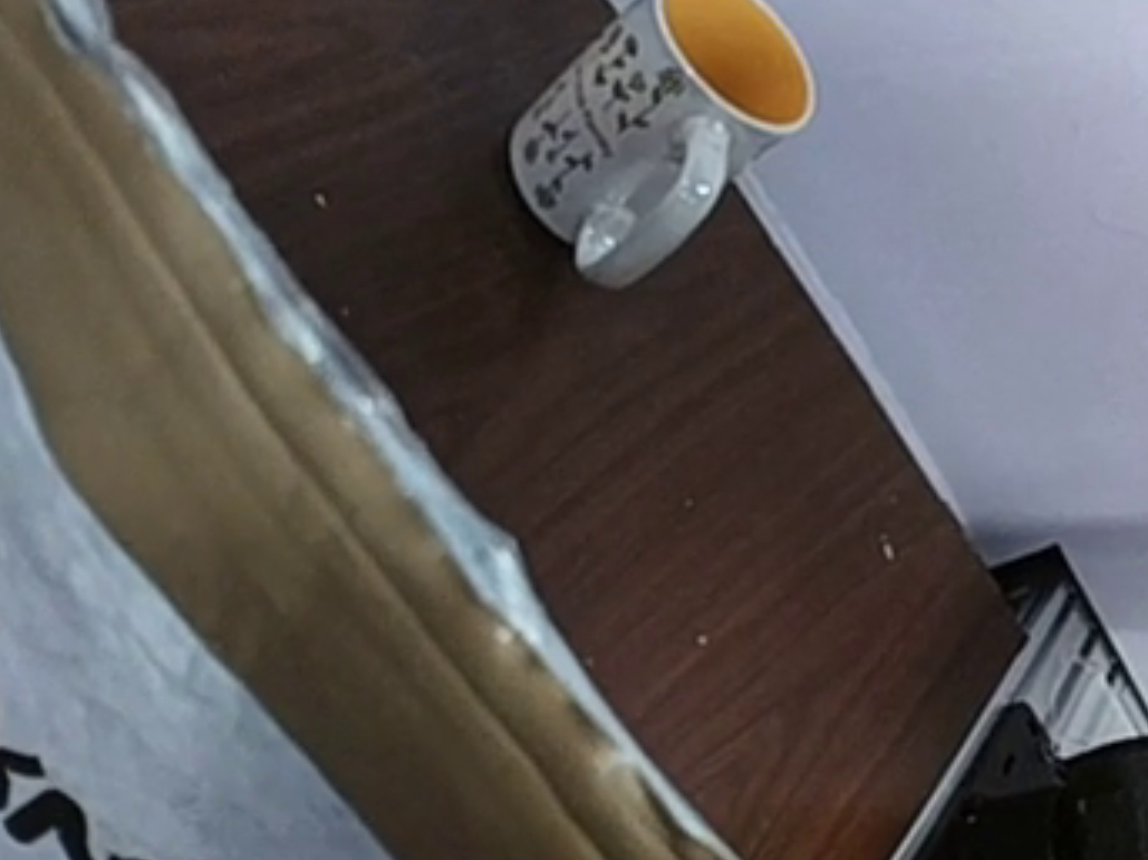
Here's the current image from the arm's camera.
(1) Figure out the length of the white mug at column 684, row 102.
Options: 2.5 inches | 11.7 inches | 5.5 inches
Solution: 5.5 inches
